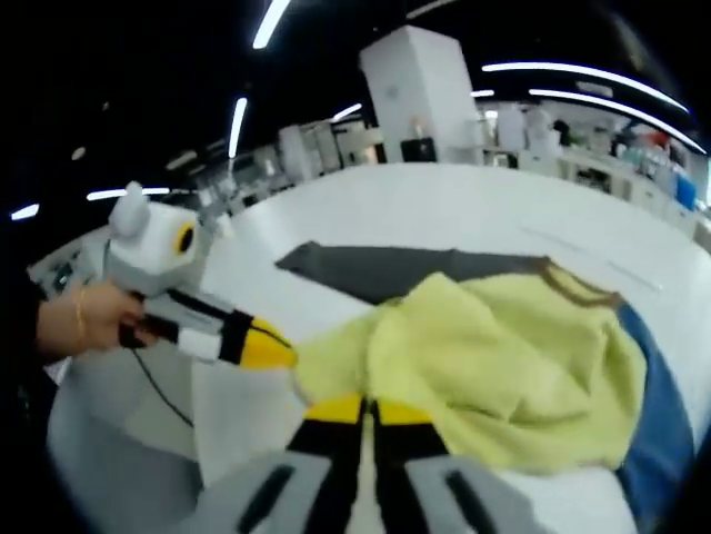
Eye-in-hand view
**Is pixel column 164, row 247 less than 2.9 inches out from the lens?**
No.

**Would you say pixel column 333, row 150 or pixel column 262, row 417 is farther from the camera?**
Pixel column 333, row 150.

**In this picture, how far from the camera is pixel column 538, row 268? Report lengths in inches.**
9.8 inches.

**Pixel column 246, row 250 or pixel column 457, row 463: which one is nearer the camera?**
Pixel column 457, row 463.

